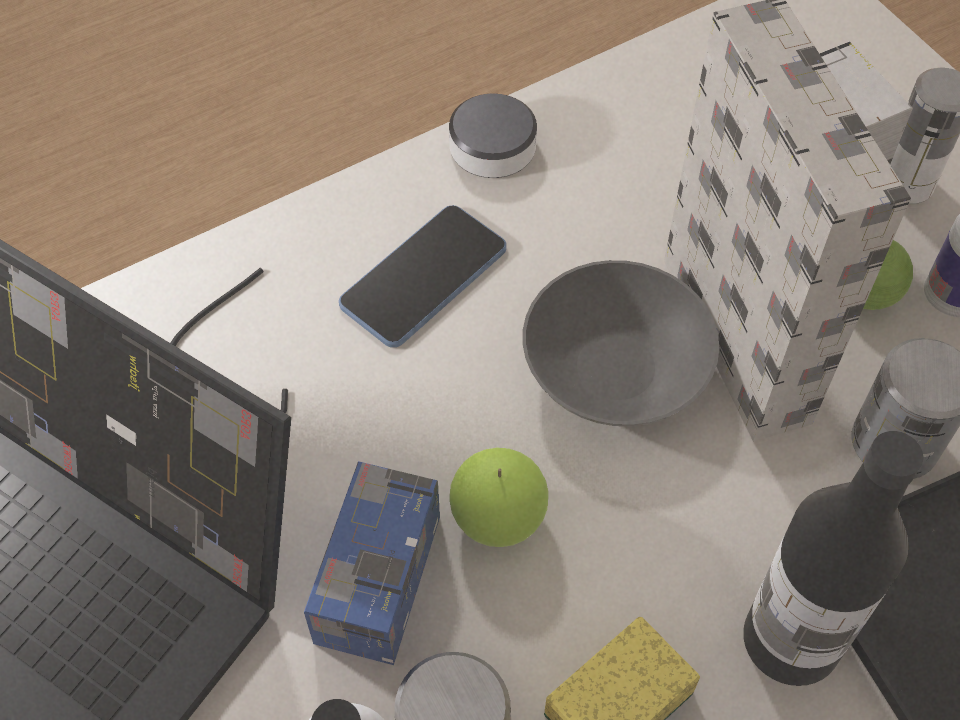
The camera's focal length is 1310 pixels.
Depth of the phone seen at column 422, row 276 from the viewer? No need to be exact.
1190 millimeters
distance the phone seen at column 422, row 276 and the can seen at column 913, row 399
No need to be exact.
441 millimeters
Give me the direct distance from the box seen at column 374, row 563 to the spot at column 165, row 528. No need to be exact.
179 millimeters
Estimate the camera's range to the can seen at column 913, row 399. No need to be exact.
1002 millimeters
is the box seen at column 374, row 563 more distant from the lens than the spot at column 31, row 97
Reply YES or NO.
NO
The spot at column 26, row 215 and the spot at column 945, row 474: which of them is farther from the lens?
the spot at column 26, row 215
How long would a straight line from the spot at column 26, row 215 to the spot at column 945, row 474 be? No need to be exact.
1523 millimeters
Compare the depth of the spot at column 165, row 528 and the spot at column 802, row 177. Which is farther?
the spot at column 165, row 528
